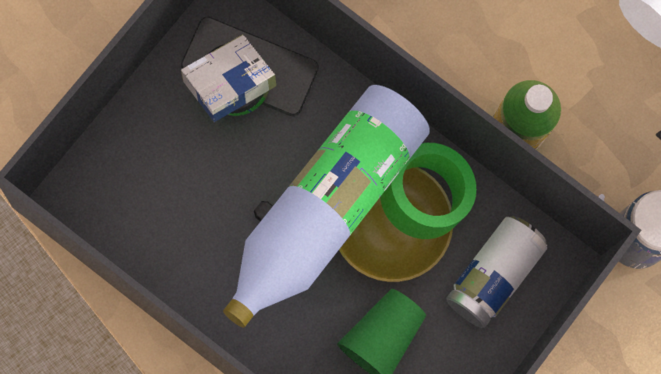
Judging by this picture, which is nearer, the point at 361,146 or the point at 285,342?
the point at 361,146

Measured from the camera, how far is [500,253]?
204.1 centimetres

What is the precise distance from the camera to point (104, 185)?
209.1 centimetres

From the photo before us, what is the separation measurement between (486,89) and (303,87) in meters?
0.226

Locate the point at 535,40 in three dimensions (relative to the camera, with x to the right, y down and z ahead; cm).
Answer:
(25.5, -18.3, 216.3)

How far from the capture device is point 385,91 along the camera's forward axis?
1966mm

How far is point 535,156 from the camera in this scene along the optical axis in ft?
6.420

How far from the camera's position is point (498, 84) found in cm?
214.8

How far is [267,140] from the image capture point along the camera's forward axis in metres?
2.114

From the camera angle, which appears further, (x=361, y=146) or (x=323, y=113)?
(x=323, y=113)

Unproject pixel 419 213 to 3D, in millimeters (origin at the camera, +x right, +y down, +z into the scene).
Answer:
(103, 30, 2003)

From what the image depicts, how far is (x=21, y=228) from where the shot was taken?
2714 mm

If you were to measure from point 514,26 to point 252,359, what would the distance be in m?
0.526

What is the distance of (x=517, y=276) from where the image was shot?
2.045m

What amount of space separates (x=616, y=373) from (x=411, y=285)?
0.267m

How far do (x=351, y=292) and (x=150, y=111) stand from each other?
328mm
